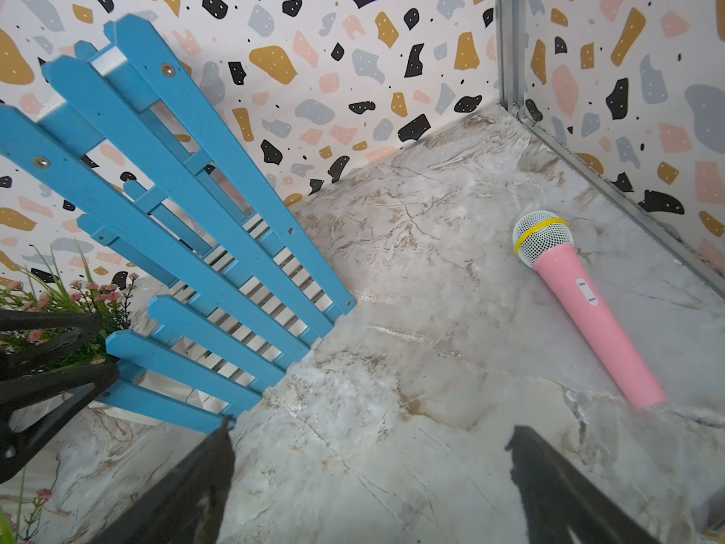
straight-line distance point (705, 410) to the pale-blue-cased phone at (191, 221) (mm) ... Not in the image
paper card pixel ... Not in the image
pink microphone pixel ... (590, 311)
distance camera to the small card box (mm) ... No small card box in this image
